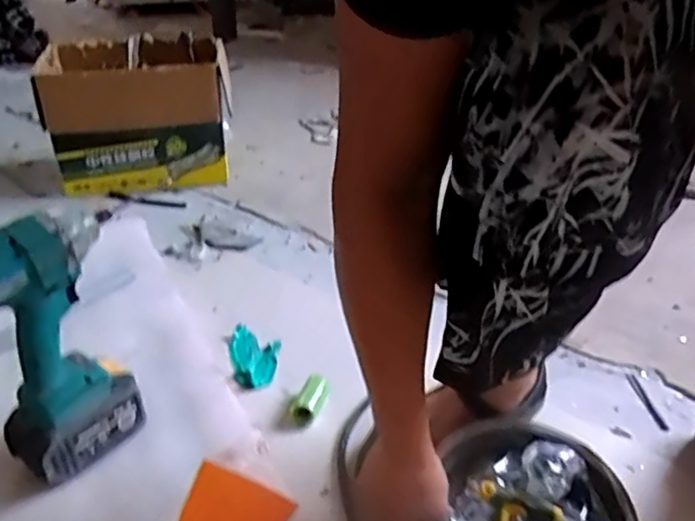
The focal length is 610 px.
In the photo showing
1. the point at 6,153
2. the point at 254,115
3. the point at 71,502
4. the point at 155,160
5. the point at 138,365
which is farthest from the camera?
the point at 254,115

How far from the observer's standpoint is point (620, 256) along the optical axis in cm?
34.4

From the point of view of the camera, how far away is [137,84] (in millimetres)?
1150

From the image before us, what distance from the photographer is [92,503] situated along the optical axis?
0.60 m

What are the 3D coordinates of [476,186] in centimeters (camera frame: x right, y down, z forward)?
(6.6, -3.8, 31.1)

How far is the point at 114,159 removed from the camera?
1.20 metres

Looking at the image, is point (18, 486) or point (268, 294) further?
point (268, 294)

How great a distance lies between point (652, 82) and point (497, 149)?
3.00 inches

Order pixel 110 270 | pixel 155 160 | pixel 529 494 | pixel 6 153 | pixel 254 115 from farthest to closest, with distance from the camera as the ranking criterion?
pixel 254 115, pixel 6 153, pixel 155 160, pixel 110 270, pixel 529 494

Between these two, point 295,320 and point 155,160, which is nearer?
point 295,320

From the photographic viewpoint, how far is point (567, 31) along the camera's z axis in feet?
0.90

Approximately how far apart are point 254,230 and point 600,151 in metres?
0.86

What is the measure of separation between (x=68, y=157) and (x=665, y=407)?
1.08m

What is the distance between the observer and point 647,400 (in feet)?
2.46

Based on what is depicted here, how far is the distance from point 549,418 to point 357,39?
0.57 metres

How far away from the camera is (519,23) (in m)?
0.28

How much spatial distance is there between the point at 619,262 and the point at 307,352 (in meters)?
0.65

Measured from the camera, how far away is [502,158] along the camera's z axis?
0.962ft

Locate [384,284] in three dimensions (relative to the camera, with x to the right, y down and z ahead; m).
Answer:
(0.026, 0.016, 0.421)

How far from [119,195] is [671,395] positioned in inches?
40.92

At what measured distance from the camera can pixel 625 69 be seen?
0.28 m

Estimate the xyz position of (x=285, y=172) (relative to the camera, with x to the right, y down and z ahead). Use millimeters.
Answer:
(-134, -190, 1325)

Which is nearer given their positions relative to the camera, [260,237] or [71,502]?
[71,502]
